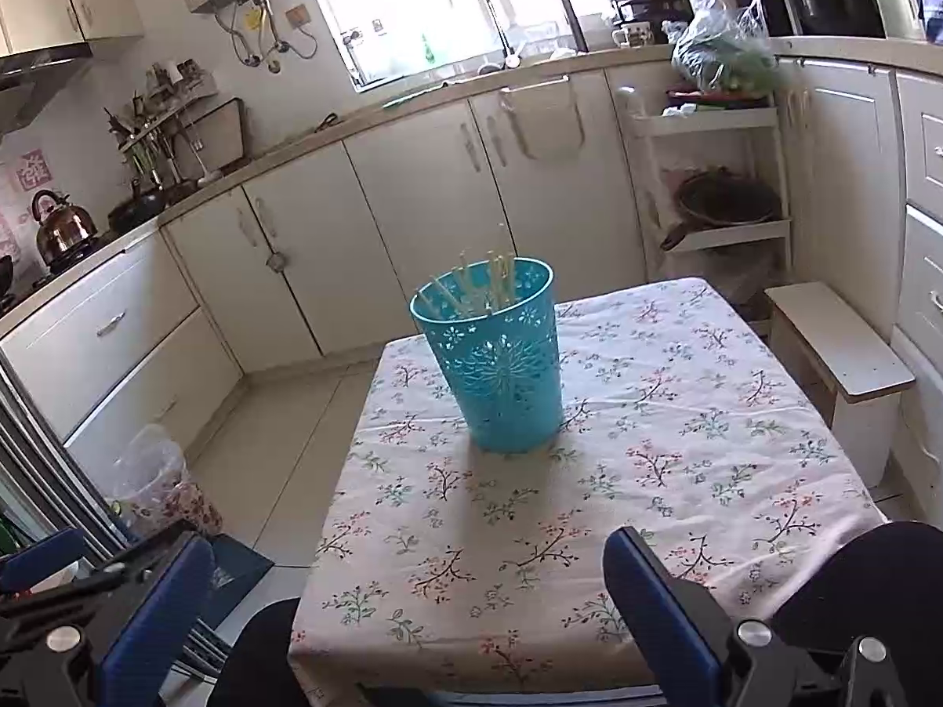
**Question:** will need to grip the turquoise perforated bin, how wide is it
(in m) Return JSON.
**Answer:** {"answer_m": 0.112}

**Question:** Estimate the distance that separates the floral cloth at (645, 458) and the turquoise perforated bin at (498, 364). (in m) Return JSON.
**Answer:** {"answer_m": 0.162}

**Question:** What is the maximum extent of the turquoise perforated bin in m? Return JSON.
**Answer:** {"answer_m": 0.195}

